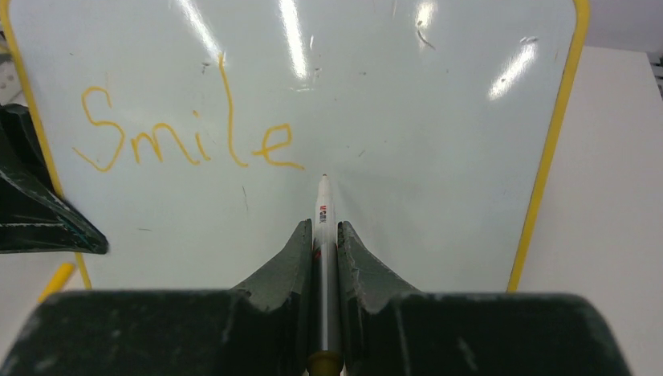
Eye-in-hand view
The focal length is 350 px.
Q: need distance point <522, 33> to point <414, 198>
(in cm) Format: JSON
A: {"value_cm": 11.2}
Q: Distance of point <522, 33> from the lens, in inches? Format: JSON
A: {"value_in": 7.5}
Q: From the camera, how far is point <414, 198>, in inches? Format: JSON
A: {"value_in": 9.0}
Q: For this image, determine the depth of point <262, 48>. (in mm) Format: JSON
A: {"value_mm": 213}
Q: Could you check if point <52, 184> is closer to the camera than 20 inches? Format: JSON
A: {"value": true}
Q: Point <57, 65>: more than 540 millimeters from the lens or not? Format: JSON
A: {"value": false}
